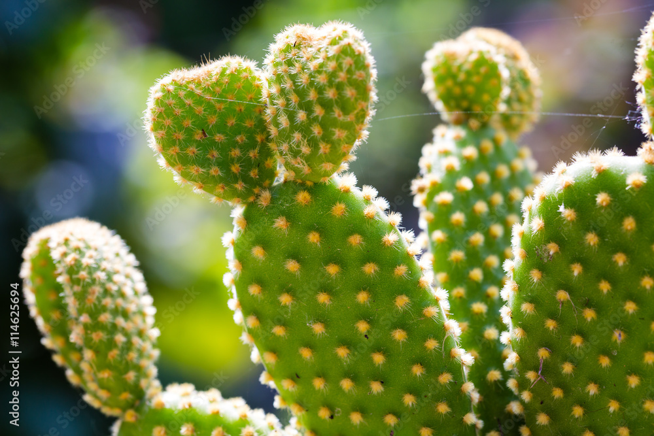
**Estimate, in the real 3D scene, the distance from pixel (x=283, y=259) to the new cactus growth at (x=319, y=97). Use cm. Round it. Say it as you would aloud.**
three centimetres

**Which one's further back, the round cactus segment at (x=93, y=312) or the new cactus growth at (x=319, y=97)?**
the round cactus segment

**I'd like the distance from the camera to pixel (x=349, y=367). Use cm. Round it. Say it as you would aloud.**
fifteen centimetres

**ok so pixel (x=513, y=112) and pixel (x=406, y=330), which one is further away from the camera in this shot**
pixel (x=513, y=112)

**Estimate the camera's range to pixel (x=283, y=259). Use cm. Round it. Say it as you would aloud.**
fourteen centimetres

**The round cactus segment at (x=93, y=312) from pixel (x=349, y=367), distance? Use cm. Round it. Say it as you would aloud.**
six centimetres

